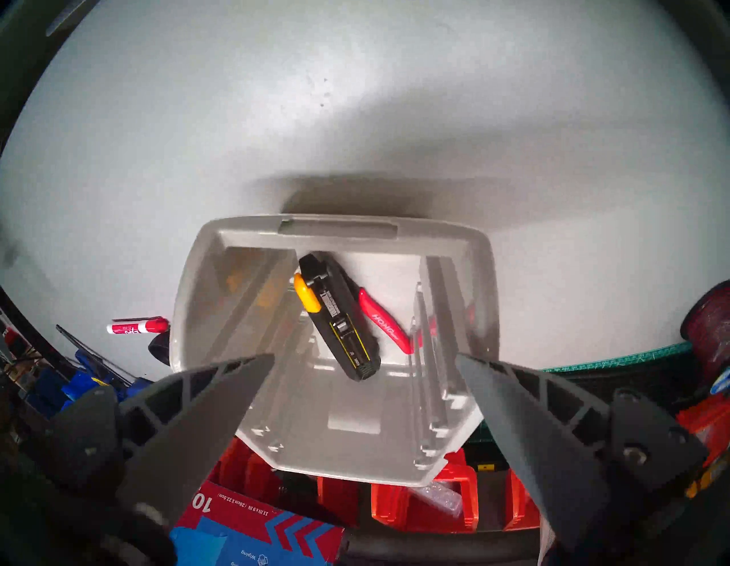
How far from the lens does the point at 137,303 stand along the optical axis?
1.017 ft

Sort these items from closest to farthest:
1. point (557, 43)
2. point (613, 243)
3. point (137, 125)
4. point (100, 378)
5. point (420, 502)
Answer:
point (557, 43)
point (137, 125)
point (613, 243)
point (420, 502)
point (100, 378)

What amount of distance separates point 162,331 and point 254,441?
21.1 centimetres

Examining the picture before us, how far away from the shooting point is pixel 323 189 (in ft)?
0.617

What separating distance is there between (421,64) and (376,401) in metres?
0.286

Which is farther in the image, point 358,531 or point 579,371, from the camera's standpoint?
point 358,531

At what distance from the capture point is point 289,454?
25.6 cm

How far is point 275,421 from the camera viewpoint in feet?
0.773

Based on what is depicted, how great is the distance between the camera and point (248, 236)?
13.1 centimetres

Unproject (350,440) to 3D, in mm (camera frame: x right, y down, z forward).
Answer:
(-13, 154, 263)

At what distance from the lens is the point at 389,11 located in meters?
0.116

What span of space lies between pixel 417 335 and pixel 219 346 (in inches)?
6.24

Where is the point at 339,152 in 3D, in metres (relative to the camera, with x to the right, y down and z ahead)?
(-0.016, -0.083, 0.170)

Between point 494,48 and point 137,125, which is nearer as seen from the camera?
point 494,48

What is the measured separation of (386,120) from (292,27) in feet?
0.238

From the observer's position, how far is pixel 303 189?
18.9cm

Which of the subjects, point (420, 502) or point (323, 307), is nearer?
point (323, 307)

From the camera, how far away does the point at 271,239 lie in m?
0.129

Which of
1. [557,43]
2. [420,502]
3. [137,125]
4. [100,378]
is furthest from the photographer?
[100,378]

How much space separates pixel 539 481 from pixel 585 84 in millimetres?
191

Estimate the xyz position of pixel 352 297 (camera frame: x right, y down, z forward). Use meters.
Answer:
(-0.010, 0.012, 0.239)

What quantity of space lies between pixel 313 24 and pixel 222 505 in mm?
403

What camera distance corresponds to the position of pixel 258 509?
245 mm
